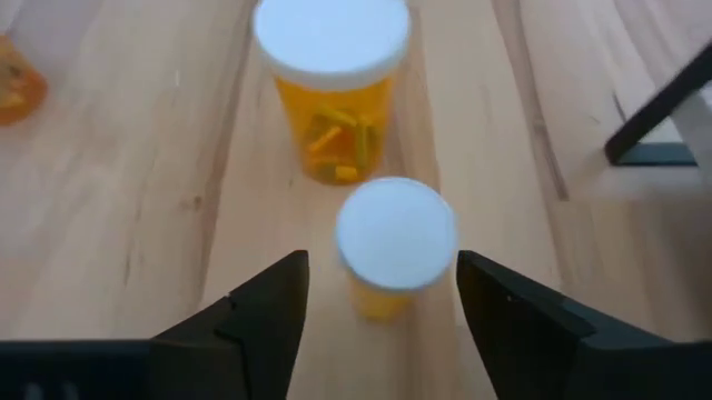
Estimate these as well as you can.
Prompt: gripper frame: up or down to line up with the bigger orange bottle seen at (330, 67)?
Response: up

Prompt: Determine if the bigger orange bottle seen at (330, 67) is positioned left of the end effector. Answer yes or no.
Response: yes

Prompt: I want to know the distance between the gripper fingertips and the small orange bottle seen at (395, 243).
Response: 34 mm

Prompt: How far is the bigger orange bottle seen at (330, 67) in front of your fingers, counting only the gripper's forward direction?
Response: 7 mm

